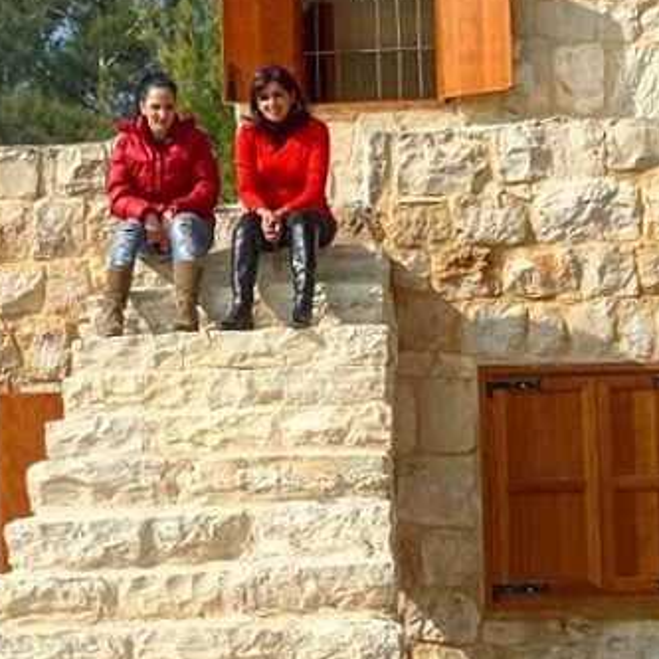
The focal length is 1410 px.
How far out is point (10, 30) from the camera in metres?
19.9

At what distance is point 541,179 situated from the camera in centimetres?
606

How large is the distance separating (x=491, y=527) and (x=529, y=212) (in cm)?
136

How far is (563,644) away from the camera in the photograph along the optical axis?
6040 millimetres

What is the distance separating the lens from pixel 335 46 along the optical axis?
957 centimetres

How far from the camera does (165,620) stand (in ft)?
13.4

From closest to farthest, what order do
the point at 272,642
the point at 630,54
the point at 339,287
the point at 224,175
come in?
the point at 272,642, the point at 339,287, the point at 630,54, the point at 224,175

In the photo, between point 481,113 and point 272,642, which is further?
point 481,113

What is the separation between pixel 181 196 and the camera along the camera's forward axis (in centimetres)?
590

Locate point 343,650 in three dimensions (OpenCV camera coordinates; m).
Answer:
(0.04, 0.89, 3.91)

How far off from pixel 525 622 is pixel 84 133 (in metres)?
13.4

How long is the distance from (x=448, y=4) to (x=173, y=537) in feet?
17.8

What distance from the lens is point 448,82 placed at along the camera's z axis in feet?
29.4

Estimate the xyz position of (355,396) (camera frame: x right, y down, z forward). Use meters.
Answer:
(0.09, 0.23, 4.89)

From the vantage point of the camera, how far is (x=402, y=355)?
606 cm

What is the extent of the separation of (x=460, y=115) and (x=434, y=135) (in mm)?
3000

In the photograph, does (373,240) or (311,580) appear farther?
(373,240)

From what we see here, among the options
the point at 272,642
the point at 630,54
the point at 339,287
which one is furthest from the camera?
the point at 630,54

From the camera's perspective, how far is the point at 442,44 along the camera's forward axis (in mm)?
9009

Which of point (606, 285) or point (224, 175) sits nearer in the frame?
point (606, 285)

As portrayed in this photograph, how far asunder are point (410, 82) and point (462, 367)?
3909 mm

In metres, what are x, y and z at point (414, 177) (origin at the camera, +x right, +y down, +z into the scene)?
(0.36, -0.65, 6.06)

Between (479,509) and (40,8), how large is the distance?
51.0ft
